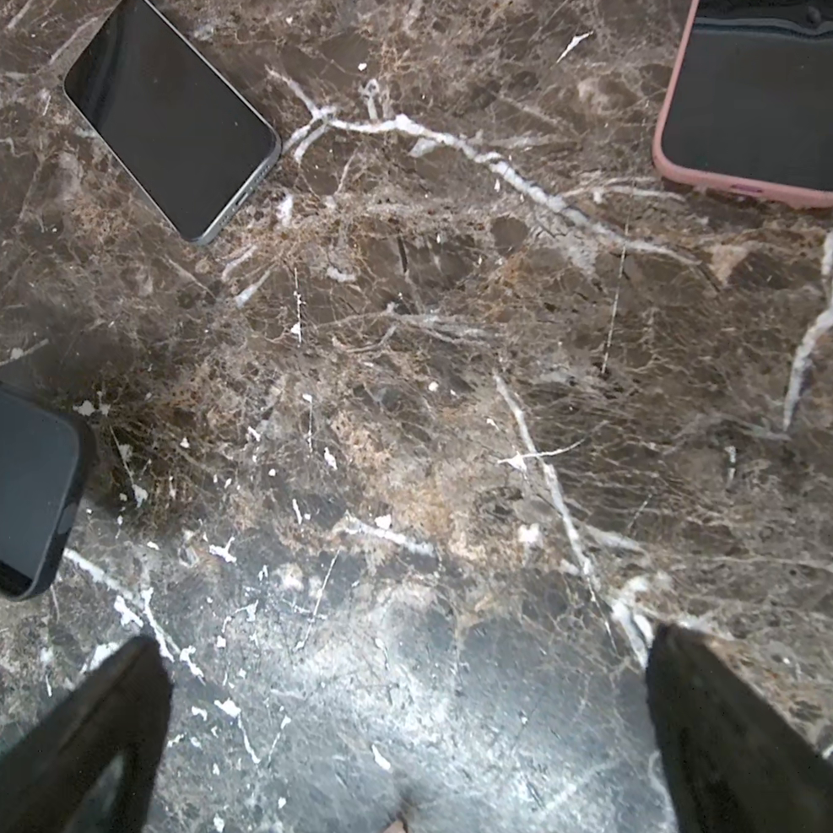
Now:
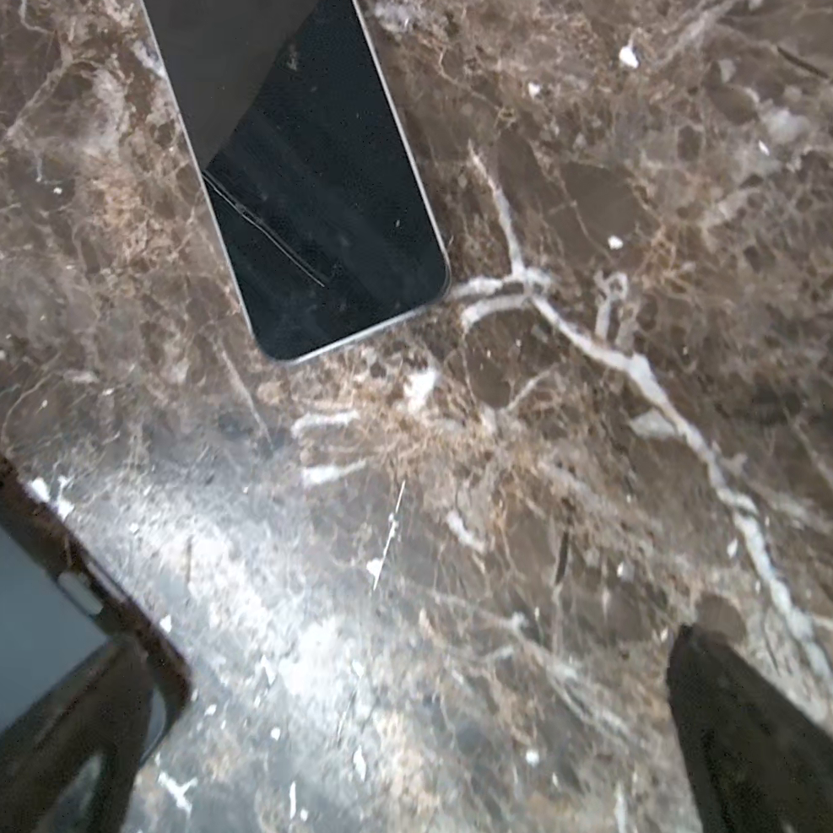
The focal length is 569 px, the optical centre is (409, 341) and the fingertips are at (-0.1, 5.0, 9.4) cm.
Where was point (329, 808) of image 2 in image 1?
[322, 501]
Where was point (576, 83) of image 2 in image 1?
[310, 3]
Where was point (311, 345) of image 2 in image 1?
[209, 221]
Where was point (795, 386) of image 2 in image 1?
[491, 76]
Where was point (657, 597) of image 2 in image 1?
[466, 241]
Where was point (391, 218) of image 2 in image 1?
[233, 124]
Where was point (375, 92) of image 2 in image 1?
[207, 72]
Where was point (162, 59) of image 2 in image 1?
[92, 126]
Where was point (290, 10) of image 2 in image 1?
[149, 60]
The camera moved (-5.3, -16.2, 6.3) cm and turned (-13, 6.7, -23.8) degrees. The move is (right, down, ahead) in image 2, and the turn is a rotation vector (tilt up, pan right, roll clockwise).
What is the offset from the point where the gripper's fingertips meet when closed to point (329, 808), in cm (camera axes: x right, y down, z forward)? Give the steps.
Match in image 1: (322, 501)
Lens distortion: small
Corrected for the turn = (322, 501) rotated by (13, -6.7, 23.8) degrees = (226, 312)
Shift in y = 312 - 808 = -496 px
Pixels from centre = 312 - 341 = -29 px
Depth = (focal length · move down - pixels from centre · move ahead) / shift = (569 · (-16.2) - (-29) · 6.3) / (-496) = (-9217.8 - (-182.7)) / (-496) = -9035.1 / (-496) = 18.2 cm
Right of the camera ≈ -2.6 cm
Down from the camera ≈ 14.0 cm
Offset = (right, down, depth) - fingertips = (-2.6, 14.0, 18.2) - (-0.1, 5.0, 9.4) = (-2.5, 9.0, 8.8) cm
Would the fingertips close on that exact spot? no
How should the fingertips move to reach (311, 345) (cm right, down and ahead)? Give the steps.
Match in image 1: (209, 221)
Lens distortion: small
Corrected for the turn = (209, 221) rotated by (13, -6.7, 23.8) degrees = (214, -28)
Shift in y = -28 - 345 = -373 px
Pixels from centre = -28 - 341 = -369 px
Depth = (focal length · move down - pixels from centre · move ahead) / shift = (569 · (-16.2) - (-369) · 6.3) / (-373) = (-9217.8 - (-2324.7)) / (-373) = -6893.1 / (-373) = 18.5 cm
Right of the camera = (x - centre x) · depth / focal length = (311 - 409) · 18.5 / 569 = -3.2 cm
Down from the camera = (y - centre y) · depth / focal length = (345 - 341) · 18.5 / 569 = 0.1 cm
Offset = (right, down, depth) - fingertips = (-3.2, 0.1, 18.5) - (-0.1, 5.0, 9.4) = (-3.1, -4.9, 9.1) cm
Would the fingertips close on that exact spot? no
